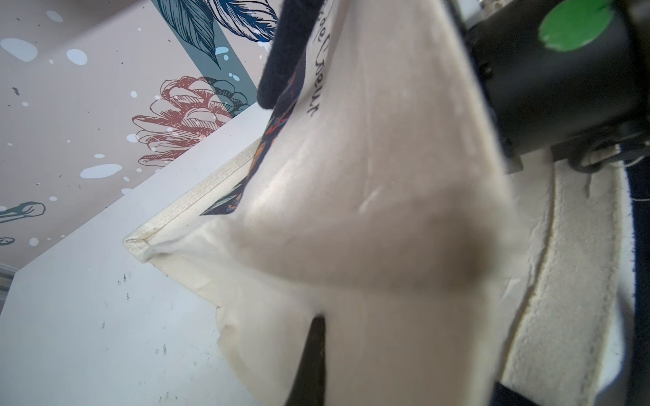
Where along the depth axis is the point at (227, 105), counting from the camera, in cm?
54.9 cm.
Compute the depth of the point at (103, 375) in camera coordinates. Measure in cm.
27.2 cm.
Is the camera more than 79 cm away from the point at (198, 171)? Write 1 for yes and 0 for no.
0
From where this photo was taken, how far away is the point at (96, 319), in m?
0.322 m.
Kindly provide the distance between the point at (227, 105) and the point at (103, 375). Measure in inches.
19.5 in.
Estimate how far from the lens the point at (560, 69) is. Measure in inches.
2.8 in.
